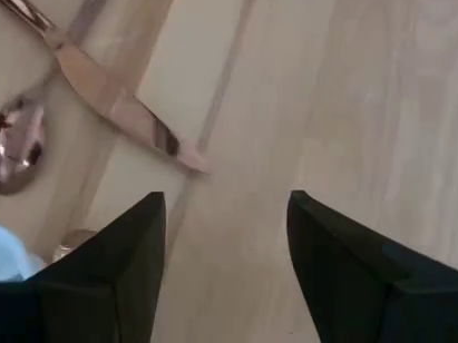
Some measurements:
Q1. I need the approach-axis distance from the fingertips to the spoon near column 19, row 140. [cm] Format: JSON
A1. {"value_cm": 8.5}

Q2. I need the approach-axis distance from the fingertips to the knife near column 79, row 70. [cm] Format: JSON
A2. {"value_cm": 11.3}

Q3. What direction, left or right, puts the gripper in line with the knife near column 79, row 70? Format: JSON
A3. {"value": "left"}

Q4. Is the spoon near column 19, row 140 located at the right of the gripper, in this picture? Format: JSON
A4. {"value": false}

